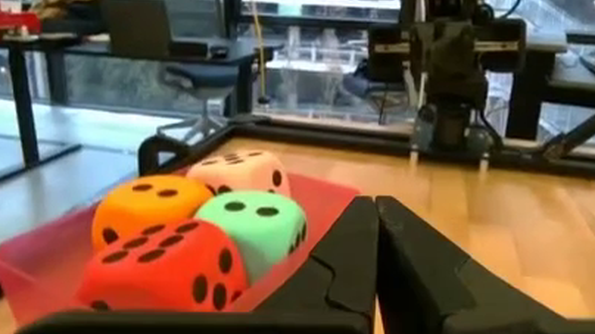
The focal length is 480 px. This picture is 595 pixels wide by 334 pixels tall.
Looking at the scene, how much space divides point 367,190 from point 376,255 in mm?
514

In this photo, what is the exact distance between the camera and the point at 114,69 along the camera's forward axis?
10.324ft

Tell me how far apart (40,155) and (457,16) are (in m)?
2.69

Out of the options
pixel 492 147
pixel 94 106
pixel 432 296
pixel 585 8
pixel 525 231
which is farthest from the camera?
pixel 94 106

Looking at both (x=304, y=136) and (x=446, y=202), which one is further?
(x=304, y=136)

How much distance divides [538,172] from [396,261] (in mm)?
638

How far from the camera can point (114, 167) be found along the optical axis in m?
2.60

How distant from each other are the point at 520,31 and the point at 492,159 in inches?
8.22

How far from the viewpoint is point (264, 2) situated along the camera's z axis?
8.733ft

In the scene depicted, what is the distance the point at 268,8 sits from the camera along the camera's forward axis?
266.5 cm

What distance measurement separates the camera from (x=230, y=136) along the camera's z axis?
0.77 metres

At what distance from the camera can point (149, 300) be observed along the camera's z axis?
0.863 ft

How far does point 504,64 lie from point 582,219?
0.20m

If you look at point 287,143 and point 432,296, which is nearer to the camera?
point 432,296

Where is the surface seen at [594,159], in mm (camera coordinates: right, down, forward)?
(424, -10, 655)

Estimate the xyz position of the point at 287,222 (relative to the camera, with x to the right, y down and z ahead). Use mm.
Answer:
(-6, 38, 334)

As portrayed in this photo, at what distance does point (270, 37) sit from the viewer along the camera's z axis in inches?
107.06

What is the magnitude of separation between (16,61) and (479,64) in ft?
8.14

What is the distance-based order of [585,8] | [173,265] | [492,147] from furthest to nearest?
[585,8], [492,147], [173,265]

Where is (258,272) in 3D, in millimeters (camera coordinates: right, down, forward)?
(-24, 67, 310)

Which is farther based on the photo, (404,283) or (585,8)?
(585,8)

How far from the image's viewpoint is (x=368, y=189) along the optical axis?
59.2cm

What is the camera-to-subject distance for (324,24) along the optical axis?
260.8cm
